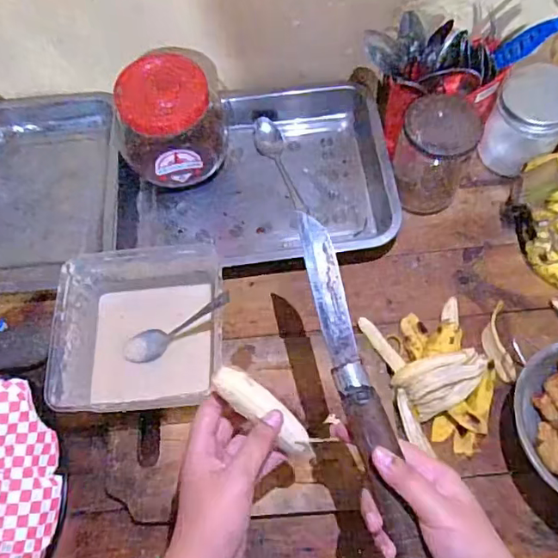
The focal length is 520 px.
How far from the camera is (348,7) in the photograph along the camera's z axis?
2.037ft

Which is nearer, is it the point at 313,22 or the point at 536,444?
the point at 536,444

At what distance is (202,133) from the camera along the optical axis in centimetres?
62.7

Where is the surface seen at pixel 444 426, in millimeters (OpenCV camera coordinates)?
(174, 155, 553)

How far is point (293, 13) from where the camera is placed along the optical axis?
2.074 feet

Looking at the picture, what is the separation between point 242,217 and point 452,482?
41.2cm

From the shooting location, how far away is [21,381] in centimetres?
57.2

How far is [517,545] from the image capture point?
508 millimetres

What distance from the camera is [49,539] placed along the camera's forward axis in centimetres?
50.8

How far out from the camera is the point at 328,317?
1.345 feet

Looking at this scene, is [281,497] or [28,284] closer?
[281,497]

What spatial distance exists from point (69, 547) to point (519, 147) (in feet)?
2.188

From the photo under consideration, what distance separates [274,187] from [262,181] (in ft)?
0.062

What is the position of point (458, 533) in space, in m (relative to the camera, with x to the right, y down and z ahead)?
(0.116, 0.164, 0.339)

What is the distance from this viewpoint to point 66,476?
0.529m

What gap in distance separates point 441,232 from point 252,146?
0.899 feet

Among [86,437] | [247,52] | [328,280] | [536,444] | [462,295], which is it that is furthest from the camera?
[247,52]

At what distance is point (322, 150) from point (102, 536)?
0.523 meters

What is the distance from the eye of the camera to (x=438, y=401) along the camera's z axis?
1.769 feet

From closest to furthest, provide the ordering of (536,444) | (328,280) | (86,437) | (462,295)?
(328,280), (536,444), (86,437), (462,295)

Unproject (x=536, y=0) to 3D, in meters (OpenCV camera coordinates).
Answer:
(0.301, -0.326, 0.614)

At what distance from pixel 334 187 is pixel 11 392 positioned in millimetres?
450

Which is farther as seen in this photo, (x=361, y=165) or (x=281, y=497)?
(x=361, y=165)
